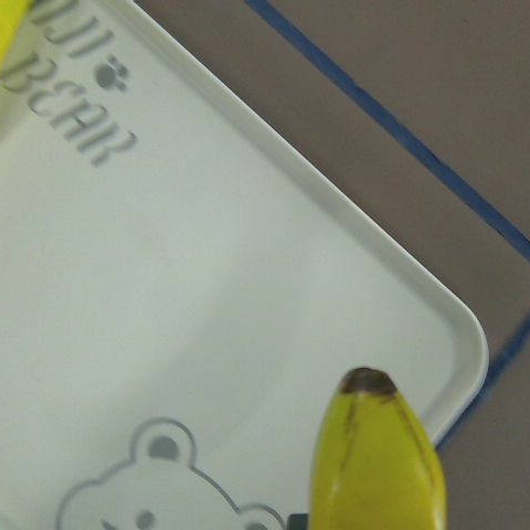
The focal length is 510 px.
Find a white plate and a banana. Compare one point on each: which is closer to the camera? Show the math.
White plate: pixel (181, 289), depth ≈ 29.3 cm
Banana: pixel (378, 479), depth ≈ 13.4 cm
Comparison: 13.4 < 29.3
Answer: banana
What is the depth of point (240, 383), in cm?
29.0
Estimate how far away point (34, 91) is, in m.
0.296
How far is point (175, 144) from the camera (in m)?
0.299
